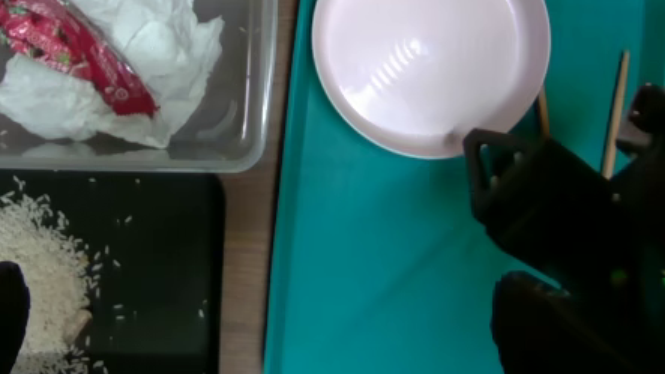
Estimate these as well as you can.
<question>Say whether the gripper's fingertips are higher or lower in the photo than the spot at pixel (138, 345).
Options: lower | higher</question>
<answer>higher</answer>
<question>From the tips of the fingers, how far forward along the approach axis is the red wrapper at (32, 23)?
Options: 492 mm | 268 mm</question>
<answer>268 mm</answer>
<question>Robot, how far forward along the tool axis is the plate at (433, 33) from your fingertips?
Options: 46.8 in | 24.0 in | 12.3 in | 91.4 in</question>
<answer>12.3 in</answer>
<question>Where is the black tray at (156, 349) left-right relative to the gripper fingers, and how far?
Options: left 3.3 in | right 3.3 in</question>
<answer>left 3.3 in</answer>
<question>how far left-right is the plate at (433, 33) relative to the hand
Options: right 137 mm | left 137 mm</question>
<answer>right 137 mm</answer>
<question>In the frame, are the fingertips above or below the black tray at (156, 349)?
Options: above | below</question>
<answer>above</answer>
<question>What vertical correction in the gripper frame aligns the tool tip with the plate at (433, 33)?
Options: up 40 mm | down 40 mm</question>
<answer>down 40 mm</answer>
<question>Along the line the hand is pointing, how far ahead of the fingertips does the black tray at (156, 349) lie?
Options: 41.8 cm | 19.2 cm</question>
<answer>19.2 cm</answer>
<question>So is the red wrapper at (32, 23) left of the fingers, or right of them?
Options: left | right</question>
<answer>left</answer>
